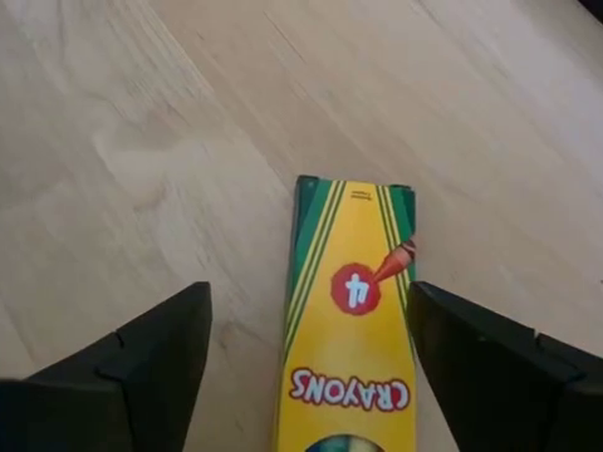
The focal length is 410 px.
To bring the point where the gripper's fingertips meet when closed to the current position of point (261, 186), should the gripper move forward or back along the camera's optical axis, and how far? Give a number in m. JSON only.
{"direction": "forward", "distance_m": 0.027}

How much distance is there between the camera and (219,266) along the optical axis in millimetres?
126

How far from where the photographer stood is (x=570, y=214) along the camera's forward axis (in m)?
0.15

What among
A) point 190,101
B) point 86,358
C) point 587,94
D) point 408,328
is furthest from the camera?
point 587,94

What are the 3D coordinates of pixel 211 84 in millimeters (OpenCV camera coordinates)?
(-33, -52, 146)

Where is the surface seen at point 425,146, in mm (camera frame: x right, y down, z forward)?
(44, -29, 151)

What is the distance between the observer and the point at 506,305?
0.447 feet

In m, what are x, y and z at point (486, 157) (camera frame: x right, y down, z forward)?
(0.067, -0.025, 0.153)

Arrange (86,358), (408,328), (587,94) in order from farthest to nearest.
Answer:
(587,94) → (408,328) → (86,358)

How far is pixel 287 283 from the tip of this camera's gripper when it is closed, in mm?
15

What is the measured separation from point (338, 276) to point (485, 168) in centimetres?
7.4

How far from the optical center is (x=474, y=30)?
0.563ft

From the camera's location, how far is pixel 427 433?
0.395 ft

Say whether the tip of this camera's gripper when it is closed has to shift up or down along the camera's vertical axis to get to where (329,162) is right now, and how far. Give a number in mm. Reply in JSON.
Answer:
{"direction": "up", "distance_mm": 41}

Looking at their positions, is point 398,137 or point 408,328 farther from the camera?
point 398,137

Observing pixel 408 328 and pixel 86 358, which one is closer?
pixel 86 358

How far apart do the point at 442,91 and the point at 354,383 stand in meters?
0.11

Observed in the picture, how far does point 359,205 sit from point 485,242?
0.05 metres

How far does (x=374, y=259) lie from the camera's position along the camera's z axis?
0.393 ft

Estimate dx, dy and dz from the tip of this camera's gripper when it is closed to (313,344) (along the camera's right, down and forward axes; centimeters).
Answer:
(0.1, 1.3, 0.0)

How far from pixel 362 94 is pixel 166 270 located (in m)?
0.10

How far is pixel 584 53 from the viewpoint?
175mm

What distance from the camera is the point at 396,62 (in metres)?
0.16

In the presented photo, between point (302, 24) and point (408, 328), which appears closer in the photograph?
point (408, 328)

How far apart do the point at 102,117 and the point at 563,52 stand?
0.604 ft

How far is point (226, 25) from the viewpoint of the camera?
15.6 centimetres

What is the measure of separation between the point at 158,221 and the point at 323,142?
0.06 metres
